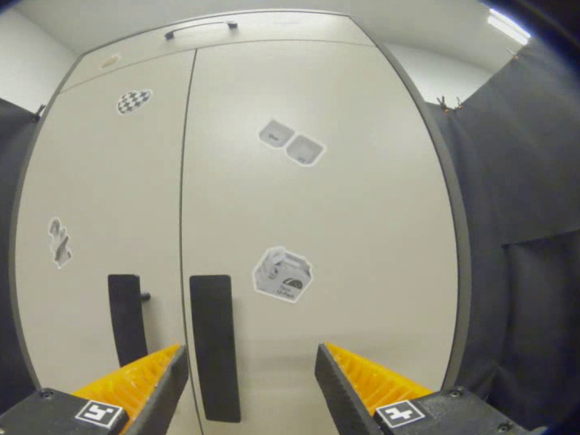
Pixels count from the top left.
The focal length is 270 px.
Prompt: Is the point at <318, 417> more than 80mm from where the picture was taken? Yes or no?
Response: Yes.

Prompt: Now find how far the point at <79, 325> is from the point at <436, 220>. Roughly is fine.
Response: 380mm.

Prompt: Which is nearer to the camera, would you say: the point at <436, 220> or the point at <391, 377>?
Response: The point at <391, 377>.

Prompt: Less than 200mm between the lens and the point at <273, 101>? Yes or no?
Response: No.

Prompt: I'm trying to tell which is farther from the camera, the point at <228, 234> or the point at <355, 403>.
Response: The point at <228, 234>.

